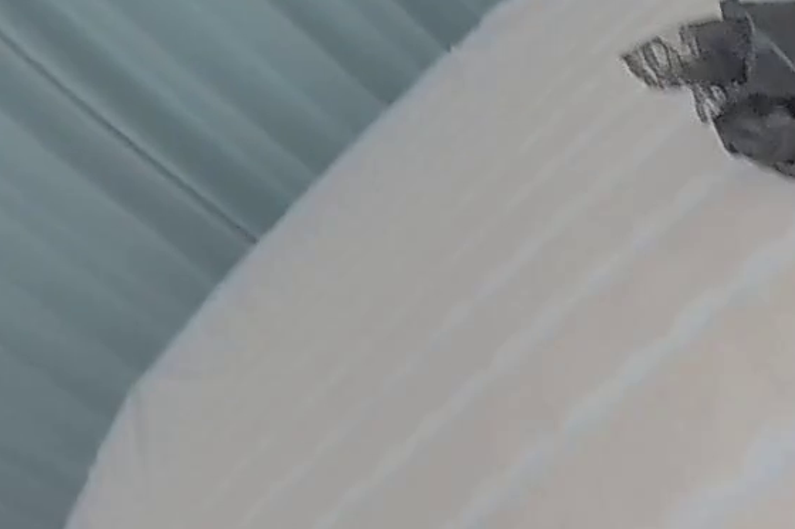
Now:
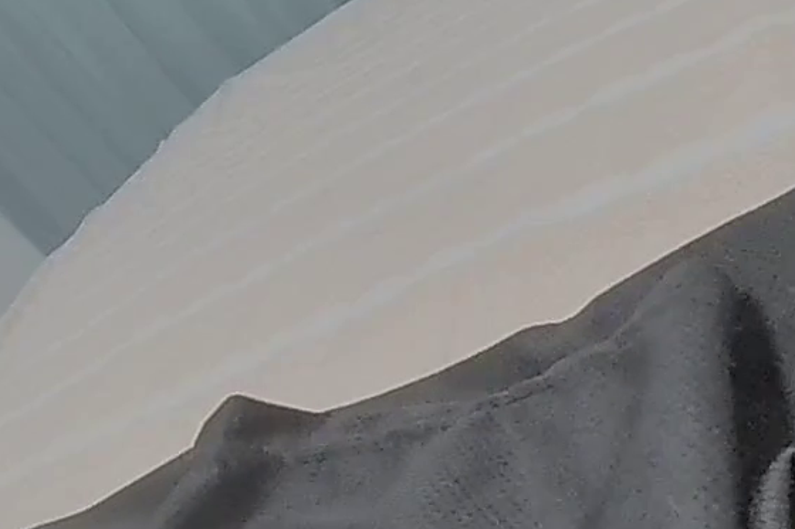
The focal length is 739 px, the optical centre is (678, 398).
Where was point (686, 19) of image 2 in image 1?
[620, 297]
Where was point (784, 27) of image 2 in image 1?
[734, 301]
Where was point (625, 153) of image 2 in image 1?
[643, 500]
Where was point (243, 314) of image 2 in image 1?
out of view
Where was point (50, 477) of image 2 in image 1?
out of view
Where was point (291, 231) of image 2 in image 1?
out of view
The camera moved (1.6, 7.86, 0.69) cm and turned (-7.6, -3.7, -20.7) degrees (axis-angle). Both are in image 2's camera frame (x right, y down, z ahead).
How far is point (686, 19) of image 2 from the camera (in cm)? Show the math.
Match in image 1: (620, 297)
Lens distortion: too large to triangulate
Depth ~ 29.9 cm
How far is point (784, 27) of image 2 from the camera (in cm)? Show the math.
Match in image 1: (734, 301)
Lens distortion: too large to triangulate
Depth ~ 25.1 cm
